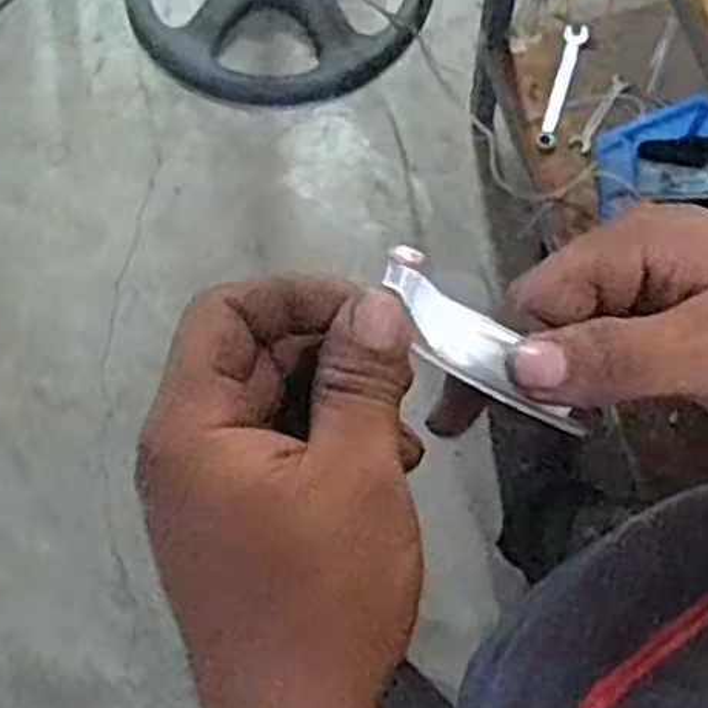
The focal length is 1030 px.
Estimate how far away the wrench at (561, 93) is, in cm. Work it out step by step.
Edge pixels: (579, 24), (547, 150)
True size parallel to the image plane ≈ 16.4 cm
Size in pixels = sqrt((579 - 547)^2 + (150 - 24)^2) = 130 px
Depth = focal length * true size / size in pixels = 1030 * 16.4 / 130 = 129.9 cm
